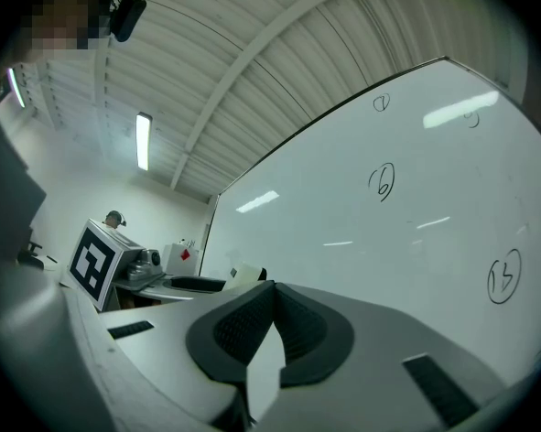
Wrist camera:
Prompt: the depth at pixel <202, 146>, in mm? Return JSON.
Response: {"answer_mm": 1863}

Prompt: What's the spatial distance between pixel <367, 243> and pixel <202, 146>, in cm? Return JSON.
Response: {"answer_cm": 232.4}

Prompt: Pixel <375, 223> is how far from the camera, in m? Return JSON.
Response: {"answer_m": 0.176}

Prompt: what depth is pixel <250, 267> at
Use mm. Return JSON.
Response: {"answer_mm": 144}

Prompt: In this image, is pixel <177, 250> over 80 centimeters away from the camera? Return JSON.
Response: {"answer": true}

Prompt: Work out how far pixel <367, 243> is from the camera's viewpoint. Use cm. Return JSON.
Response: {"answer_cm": 17.7}

